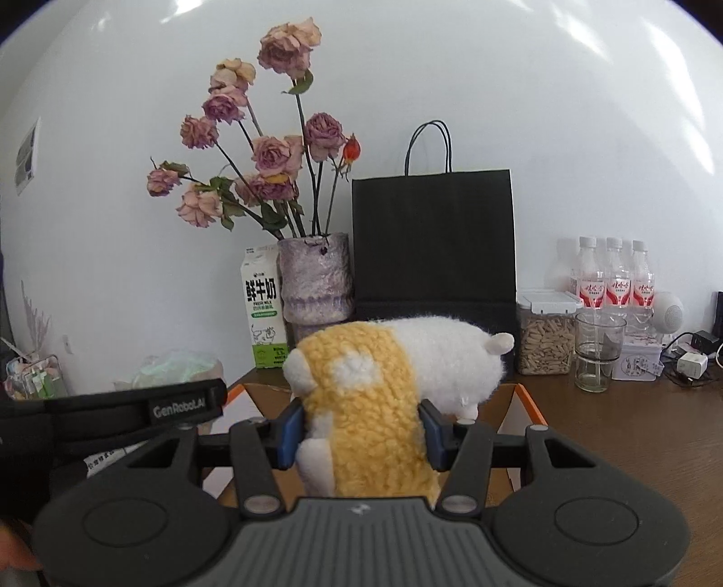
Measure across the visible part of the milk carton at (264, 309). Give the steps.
True span ≈ 23.6 cm
Endpoints: (258, 247), (270, 367)
Span in pixels = √((270 − 258)² + (367 − 247)²) = 121 px
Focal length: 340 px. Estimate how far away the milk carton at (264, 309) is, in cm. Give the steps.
Depth = focal length × true span ÷ span in pixels = 340 × 23.6 ÷ 121 = 66.3 cm
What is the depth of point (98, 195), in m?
0.790
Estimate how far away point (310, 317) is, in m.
0.564
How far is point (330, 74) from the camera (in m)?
0.541
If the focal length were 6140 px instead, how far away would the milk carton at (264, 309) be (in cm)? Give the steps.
Depth = focal length × true span ÷ span in pixels = 6140 × 23.6 ÷ 121 = 1197.6 cm
